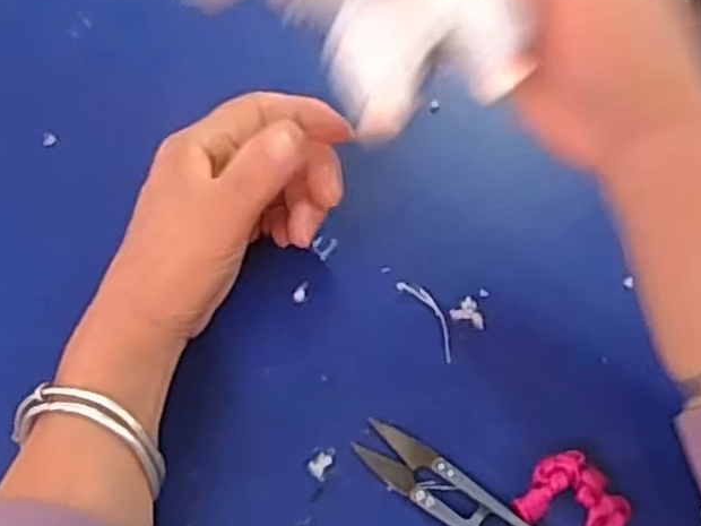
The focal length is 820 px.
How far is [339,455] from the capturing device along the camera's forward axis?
375mm

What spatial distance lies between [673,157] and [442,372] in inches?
5.81

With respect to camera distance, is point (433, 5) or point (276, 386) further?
point (276, 386)

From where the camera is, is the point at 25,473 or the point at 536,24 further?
the point at 25,473

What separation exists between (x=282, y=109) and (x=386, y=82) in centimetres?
9.9

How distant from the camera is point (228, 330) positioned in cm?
40.2

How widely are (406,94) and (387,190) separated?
13.9cm

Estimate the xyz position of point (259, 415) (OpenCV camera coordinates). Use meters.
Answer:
(-0.043, 0.072, 0.385)

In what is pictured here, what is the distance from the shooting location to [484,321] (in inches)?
15.67

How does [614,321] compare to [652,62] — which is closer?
[652,62]

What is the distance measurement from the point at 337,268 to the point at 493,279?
7.9cm

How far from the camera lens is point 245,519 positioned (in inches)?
14.34

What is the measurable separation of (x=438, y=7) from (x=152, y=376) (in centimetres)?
19.3

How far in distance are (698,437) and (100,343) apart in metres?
0.250

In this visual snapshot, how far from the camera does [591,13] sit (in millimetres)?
283

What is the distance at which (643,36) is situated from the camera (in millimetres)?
285

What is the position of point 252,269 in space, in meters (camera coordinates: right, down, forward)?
(-0.049, 0.003, 0.414)

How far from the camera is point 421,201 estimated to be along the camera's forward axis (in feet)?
1.407

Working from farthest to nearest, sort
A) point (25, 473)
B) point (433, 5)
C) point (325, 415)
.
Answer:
point (325, 415)
point (25, 473)
point (433, 5)

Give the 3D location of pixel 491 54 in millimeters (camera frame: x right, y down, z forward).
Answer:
(49, -72, 287)

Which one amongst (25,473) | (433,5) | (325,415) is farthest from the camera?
(325,415)

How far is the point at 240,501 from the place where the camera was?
0.368 metres

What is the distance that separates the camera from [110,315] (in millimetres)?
355
